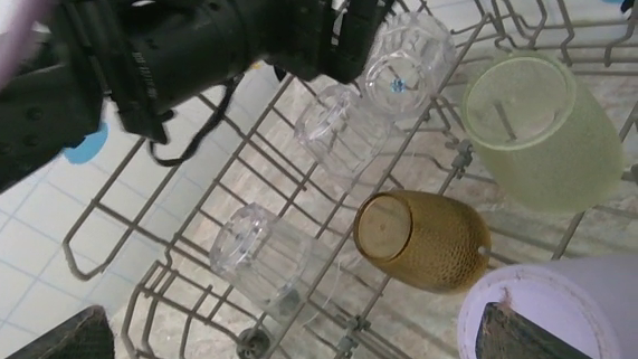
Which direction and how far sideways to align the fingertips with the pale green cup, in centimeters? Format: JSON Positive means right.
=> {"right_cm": 12.8}
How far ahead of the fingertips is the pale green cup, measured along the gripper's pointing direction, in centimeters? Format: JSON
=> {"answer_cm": 13.8}
